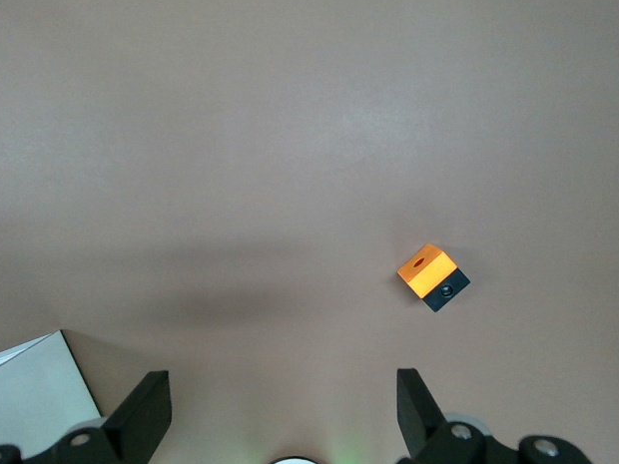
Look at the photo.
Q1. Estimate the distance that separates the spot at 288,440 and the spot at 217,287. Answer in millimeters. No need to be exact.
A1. A straight line from the spot at 288,440 to the spot at 217,287 would be 310 mm long.

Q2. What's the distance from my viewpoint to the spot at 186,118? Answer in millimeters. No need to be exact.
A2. The z-distance from the camera to the spot at 186,118 is 611 mm.

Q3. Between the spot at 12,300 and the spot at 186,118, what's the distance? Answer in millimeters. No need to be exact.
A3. Going straight from the spot at 12,300 to the spot at 186,118 covers 436 mm.

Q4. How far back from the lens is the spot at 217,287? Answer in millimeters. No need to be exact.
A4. The range from the camera to the spot at 217,287 is 650 mm.

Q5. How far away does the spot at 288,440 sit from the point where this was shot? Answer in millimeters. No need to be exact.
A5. From where the picture was taken, the spot at 288,440 is about 691 mm away.

